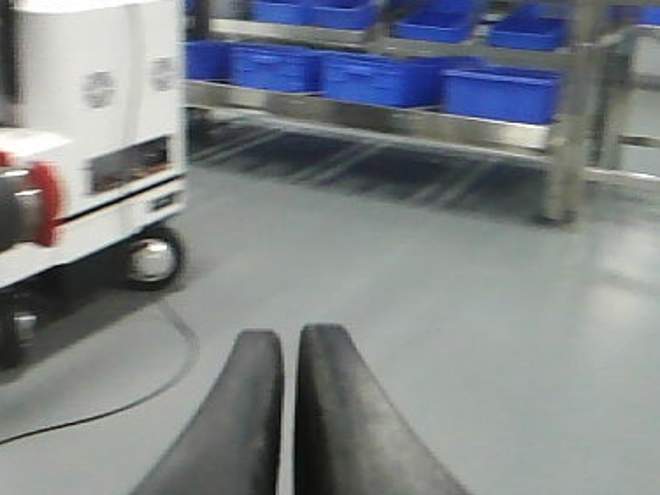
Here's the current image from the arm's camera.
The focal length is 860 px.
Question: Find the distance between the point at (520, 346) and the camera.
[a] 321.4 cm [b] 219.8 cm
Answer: [b]

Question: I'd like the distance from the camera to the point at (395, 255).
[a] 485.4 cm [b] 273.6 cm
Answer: [b]

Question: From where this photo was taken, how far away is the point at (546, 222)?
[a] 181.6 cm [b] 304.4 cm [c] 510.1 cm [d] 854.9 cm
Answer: [b]

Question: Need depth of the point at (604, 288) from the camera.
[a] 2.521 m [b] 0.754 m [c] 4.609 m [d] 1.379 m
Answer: [a]

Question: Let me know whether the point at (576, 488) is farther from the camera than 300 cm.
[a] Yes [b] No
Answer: [b]

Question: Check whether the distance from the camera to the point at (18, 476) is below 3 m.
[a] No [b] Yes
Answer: [b]

